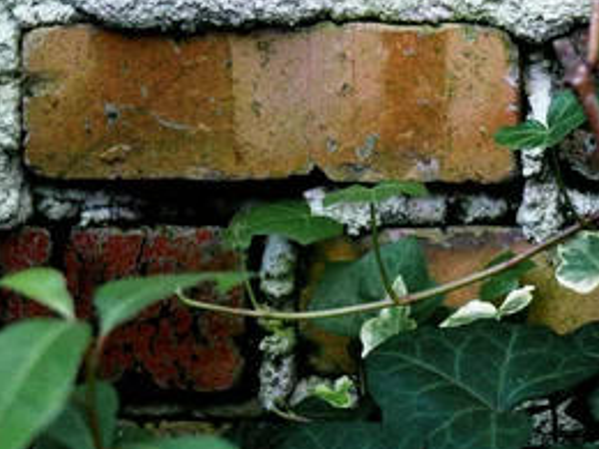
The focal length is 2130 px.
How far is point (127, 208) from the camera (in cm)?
93.6
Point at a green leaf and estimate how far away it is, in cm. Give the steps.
Location: (471, 387)
Edges: (376, 401), (593, 367)
Size in the image = sqrt((593 - 376)**2 + (401 - 367)**2) = 220 px
Real size ~ 8.6 cm
Depth = focal length * real size / size in the image = 2130 * 8.6 / 220 = 83.3 cm
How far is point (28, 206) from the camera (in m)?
0.94
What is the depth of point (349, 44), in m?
0.91
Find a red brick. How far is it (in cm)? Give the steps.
Location: (273, 104)
Edges: (28, 104), (517, 104)
Size in the image = 517 - 28 = 489 px
Real size ~ 21.1 cm
Depth = focal length * real size / size in the image = 2130 * 21.1 / 489 = 91.9 cm
